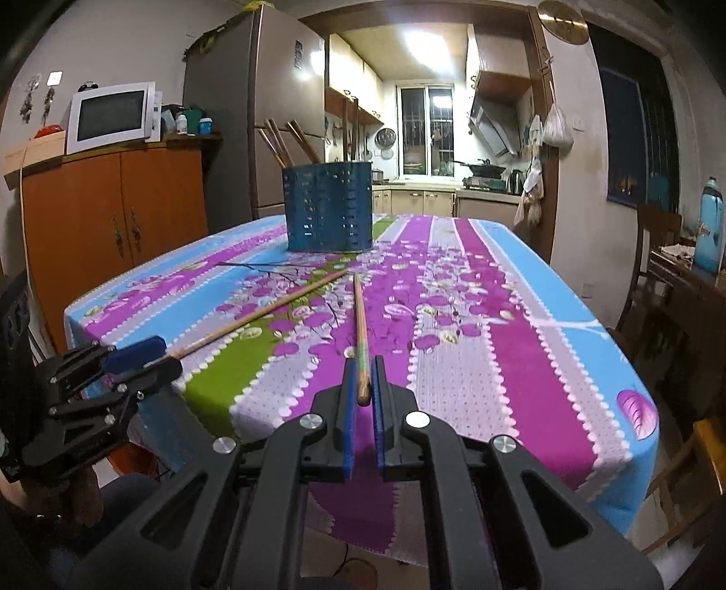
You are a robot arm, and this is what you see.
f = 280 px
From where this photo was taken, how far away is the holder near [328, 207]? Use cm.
39.8 cm.

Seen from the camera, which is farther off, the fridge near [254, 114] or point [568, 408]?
The fridge near [254, 114].

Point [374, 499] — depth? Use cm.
12.2 cm.

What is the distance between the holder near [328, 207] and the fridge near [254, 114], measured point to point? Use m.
0.864 m.

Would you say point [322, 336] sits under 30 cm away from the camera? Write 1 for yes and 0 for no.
1

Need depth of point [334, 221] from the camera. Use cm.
40.5 cm.

